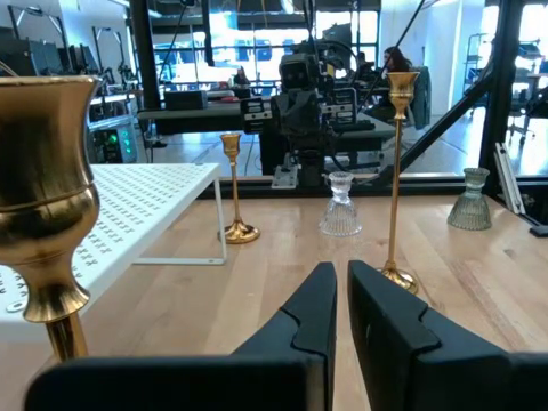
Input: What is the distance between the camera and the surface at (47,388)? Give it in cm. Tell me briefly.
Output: Relative to the camera, the surface at (47,388) sits at a depth of 3.8 centimeters.
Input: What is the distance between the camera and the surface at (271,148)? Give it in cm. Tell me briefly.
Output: Relative to the camera, the surface at (271,148) sits at a depth of 111.5 centimeters.
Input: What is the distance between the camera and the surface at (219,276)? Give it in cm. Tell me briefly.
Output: Relative to the camera, the surface at (219,276) sits at a depth of 47.8 centimeters.
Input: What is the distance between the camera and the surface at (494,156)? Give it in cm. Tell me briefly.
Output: Relative to the camera, the surface at (494,156) sits at a depth of 69.3 centimeters.
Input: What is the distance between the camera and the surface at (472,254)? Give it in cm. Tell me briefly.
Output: Relative to the camera, the surface at (472,254) sits at a depth of 49.4 centimeters.
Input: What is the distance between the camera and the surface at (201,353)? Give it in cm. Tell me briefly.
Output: Relative to the camera, the surface at (201,353) sits at a depth of 34.8 centimeters.
